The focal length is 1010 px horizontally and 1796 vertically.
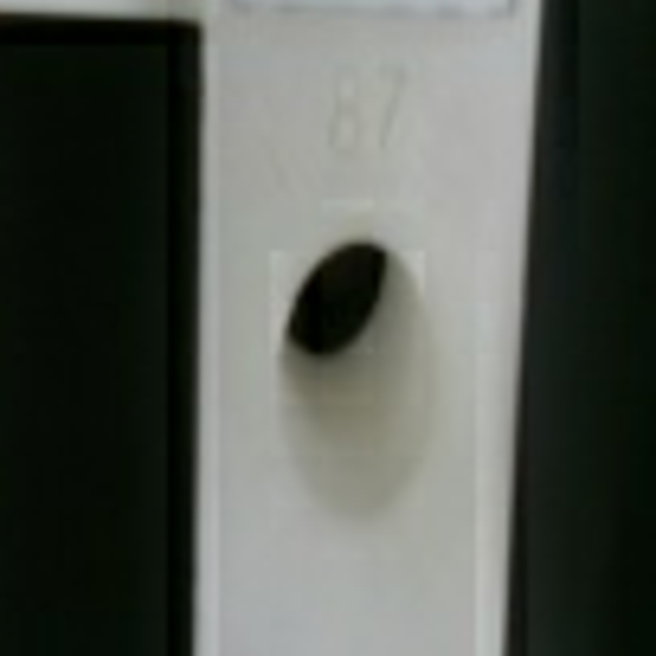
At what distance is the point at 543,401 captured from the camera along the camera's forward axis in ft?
0.43

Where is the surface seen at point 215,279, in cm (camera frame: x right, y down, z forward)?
(-1.0, -0.3, 9.3)

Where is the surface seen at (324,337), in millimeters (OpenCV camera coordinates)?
(0, 1, 124)

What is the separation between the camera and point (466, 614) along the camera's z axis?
0.10 metres

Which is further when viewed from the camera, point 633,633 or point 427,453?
point 633,633

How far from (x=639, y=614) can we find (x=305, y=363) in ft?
0.16

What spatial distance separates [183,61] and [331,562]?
41 mm

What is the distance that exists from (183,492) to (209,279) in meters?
0.04

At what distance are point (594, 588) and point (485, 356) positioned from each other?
0.150 ft

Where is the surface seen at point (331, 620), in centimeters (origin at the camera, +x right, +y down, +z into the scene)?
(0.0, 1.6, 10.0)

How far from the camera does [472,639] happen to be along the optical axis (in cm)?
10.1

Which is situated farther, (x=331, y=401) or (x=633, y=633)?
(x=633, y=633)

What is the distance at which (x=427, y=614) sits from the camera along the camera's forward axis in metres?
0.10

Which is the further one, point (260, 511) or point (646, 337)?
point (646, 337)

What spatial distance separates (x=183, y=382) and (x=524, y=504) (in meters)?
0.04

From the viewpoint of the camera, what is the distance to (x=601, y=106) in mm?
126

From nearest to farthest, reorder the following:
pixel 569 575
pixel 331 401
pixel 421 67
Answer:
pixel 421 67
pixel 331 401
pixel 569 575

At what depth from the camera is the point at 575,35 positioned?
0.407 ft

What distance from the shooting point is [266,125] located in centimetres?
9.2

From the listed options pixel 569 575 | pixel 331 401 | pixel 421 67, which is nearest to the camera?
pixel 421 67

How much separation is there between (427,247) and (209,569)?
2.7 cm

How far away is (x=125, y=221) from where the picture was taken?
121 millimetres

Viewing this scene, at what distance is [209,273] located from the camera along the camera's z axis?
0.09m
